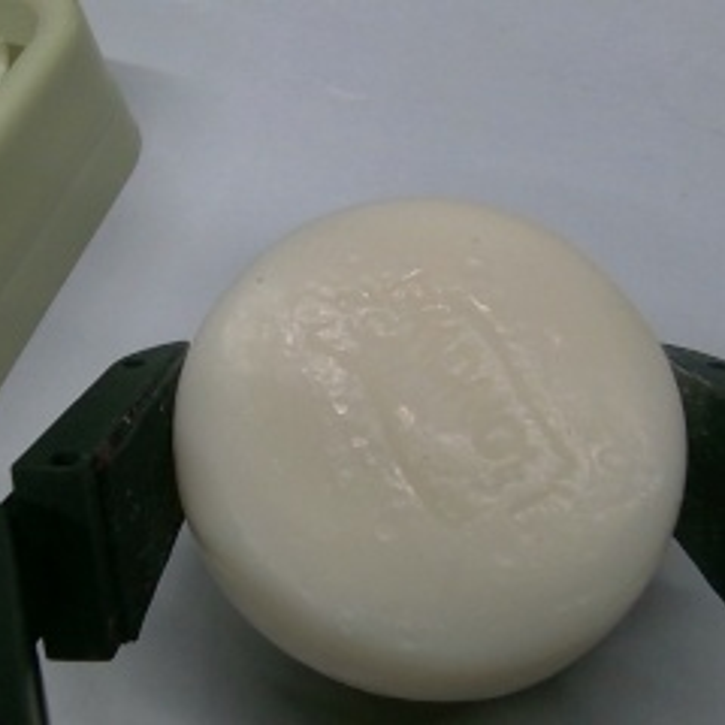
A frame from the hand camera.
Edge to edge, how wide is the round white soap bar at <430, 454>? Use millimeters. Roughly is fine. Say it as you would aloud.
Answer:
Fifty-nine millimetres.
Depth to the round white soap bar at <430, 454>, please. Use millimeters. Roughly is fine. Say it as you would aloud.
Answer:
Seventy-three millimetres.
